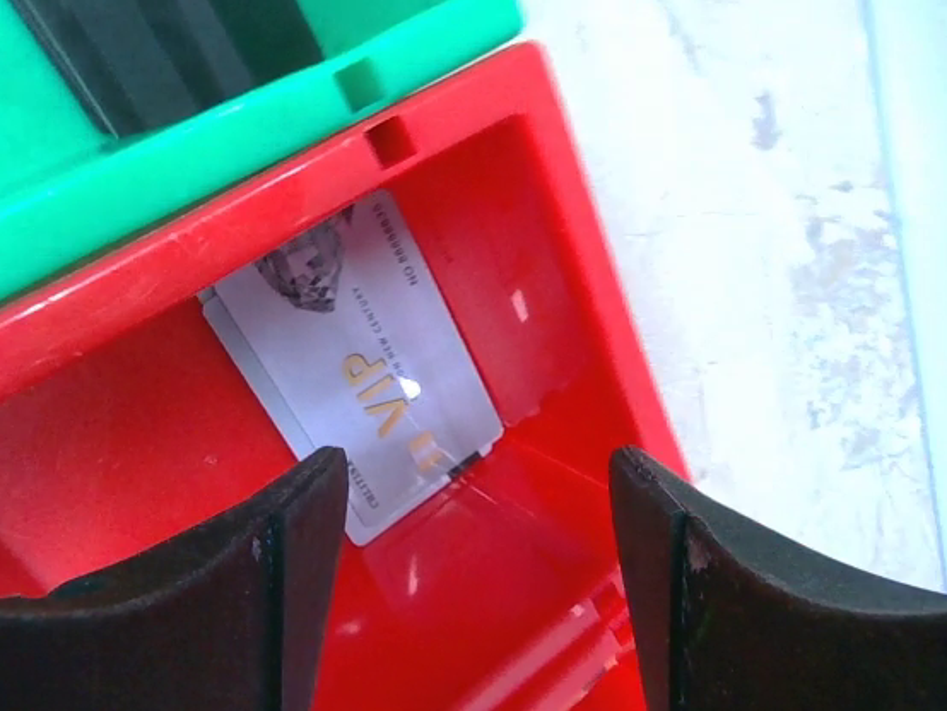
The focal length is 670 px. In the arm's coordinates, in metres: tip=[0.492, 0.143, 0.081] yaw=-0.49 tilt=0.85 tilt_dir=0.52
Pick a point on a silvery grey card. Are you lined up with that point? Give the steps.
Silvery grey card: pixel (352, 371)
Going straight down, the gripper lands at: (378, 408)
Error right in the picture ~ -0.007 m
Error up in the picture ~ 0.011 m
Picture right, in the arm's axes = (cos(yaw), sin(yaw)) = (cos(-0.49), sin(-0.49)) = (0.882, -0.471)
Picture up, in the arm's axes = (-sin(yaw), cos(yaw)) = (0.471, 0.882)
Move = error right * picture right + error up * picture up = -0.007 * (0.882, -0.471) + 0.011 * (0.471, 0.882) = (-0.001, 0.013) m
New position = tip + move = (0.492, 0.143) + (-0.001, 0.013) = (0.491, 0.156) m
Distance to move = sqrt((-0.001)**2 + 0.013**2) = 0.013 m
Lined up (within 0.02 m)? 0.013 < 0.02, so yes
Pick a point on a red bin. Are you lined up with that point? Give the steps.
Red bin: pixel (96, 482)
Going straight down, the gripper lands at: (378, 408)
Error right in the picture ~ -0.074 m
Error up in the picture ~ -0.011 m
Picture right, in the arm's axes = (cos(yaw), sin(yaw)) = (cos(-0.49), sin(-0.49)) = (0.882, -0.471)
Picture up, in the arm's axes = (-sin(yaw), cos(yaw)) = (0.471, 0.882)
Move = error right * picture right + error up * picture up = -0.074 * (0.882, -0.471) + (-0.011) * (0.471, 0.882) = (-0.070, 0.025) m
New position = tip + move = (0.492, 0.143) + (-0.070, 0.025) = (0.422, 0.168) m
Distance to move = sqrt((-0.070)**2 + 0.025**2) = 0.074 m
Lined up (within 0.02 m)? 0.074 >= 0.02, so no
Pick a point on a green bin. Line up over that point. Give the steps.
Green bin: pixel (28, 209)
Going straight down, the gripper lands at: (378, 408)
Error right in the picture ~ -0.077 m
Error up in the picture ~ 0.052 m
Picture right, in the arm's axes = (cos(yaw), sin(yaw)) = (cos(-0.49), sin(-0.49)) = (0.882, -0.471)
Picture up, in the arm's axes = (-sin(yaw), cos(yaw)) = (0.471, 0.882)
Move = error right * picture right + error up * picture up = -0.077 * (0.882, -0.471) + 0.052 * (0.471, 0.882) = (-0.043, 0.082) m
New position = tip + move = (0.492, 0.143) + (-0.043, 0.082) = (0.449, 0.225) m
Distance to move = sqrt((-0.043)**2 + 0.082**2) = 0.093 m
Lined up to begin with (within 0.02 m)? 0.093 >= 0.02, so no
